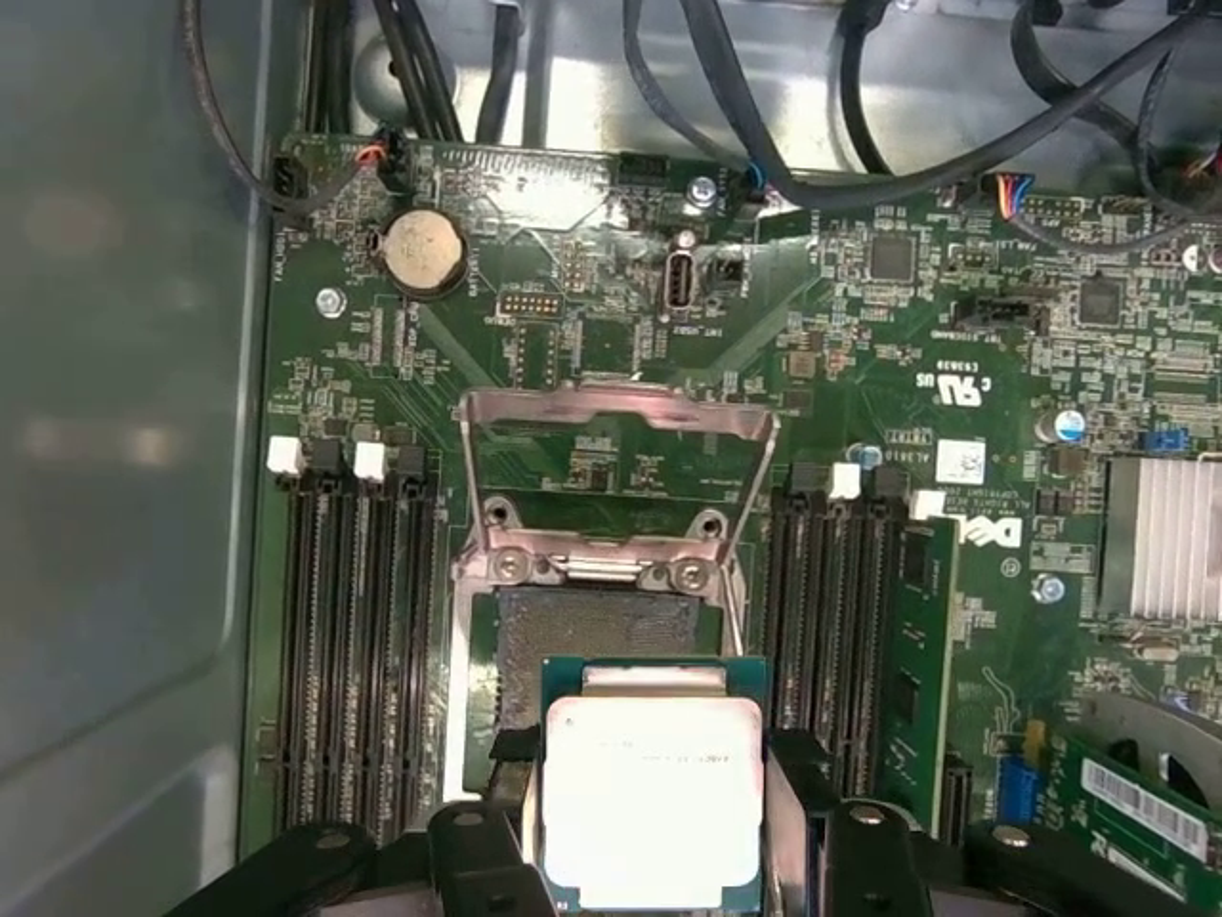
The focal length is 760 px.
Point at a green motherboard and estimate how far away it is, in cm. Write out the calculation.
Location: (837, 400)
Edges: (260, 497), (1104, 497)
Apparent size = 1104 − 260 = 844 px
Physical size ≈ 22.9 cm
Distance from the camera = focal length × physical size ÷ apparent size = 760 × 22.9 ÷ 844 = 20.6 cm
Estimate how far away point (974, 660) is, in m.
0.207
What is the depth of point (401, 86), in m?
0.211
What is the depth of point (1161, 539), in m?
0.196
